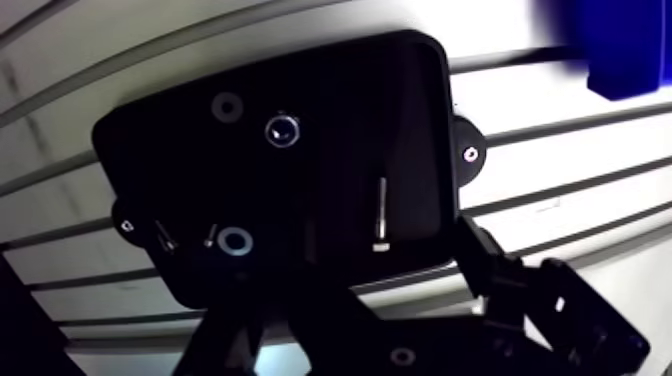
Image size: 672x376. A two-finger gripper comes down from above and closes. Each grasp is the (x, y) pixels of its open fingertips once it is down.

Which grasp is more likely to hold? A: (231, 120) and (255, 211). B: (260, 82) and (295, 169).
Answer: B

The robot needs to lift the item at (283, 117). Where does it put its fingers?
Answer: [[247, 117], [321, 135]]

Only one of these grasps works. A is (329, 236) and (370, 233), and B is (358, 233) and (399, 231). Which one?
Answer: B

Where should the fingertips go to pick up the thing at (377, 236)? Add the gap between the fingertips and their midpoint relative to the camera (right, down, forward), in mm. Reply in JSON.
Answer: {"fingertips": [[375, 262], [393, 162]], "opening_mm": 71, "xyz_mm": [38, 15, 230]}

